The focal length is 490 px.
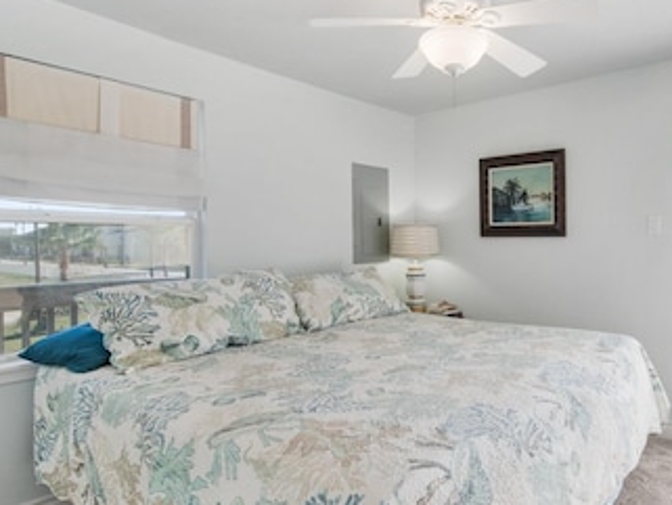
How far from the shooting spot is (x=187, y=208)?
3.11 meters

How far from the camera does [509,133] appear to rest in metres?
3.54

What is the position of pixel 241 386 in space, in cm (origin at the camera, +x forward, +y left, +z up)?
(186, 29, -47)

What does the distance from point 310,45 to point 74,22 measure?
3.59ft

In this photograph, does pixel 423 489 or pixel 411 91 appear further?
pixel 411 91

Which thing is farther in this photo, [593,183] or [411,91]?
[411,91]

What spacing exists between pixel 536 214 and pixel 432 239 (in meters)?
0.88

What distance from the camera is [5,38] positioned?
8.60 ft

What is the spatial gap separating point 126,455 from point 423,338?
4.29ft

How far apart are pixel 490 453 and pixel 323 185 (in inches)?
106

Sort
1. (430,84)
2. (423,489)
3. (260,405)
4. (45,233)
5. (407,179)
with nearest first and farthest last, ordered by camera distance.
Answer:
1. (423,489)
2. (260,405)
3. (45,233)
4. (430,84)
5. (407,179)

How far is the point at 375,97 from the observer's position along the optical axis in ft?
12.5

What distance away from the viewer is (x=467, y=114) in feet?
12.6

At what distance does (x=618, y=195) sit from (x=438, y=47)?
1.83m

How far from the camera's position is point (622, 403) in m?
1.77

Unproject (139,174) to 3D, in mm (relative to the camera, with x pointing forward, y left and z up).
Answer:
(2921, 953, 408)

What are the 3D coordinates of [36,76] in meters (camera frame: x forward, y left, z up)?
(2.69, 1.29, 0.81)

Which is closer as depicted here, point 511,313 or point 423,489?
point 423,489

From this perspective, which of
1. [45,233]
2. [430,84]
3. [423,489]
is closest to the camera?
[423,489]

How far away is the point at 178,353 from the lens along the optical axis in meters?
2.33

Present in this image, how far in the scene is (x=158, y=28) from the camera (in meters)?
2.91

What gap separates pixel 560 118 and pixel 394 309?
71.1 inches

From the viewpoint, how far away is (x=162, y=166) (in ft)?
9.79
